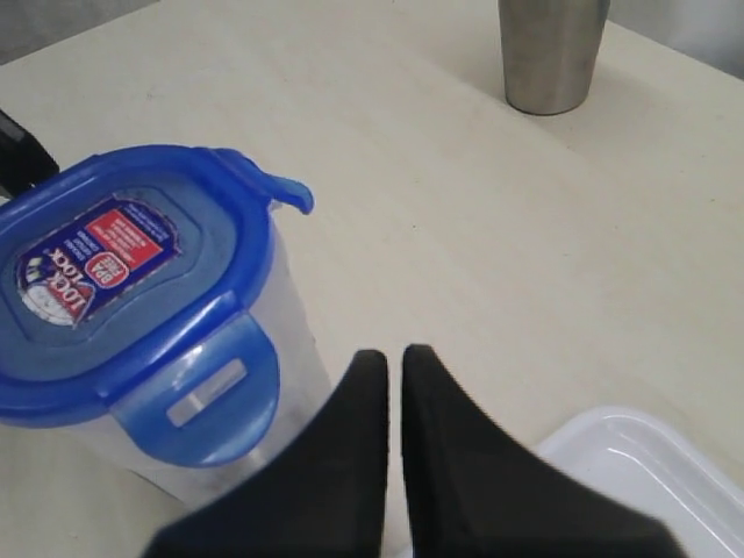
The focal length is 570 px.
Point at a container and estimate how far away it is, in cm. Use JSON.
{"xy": [156, 340], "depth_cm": 12.2}
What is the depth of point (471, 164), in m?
0.418
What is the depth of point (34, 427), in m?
0.120
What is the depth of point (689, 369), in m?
0.292
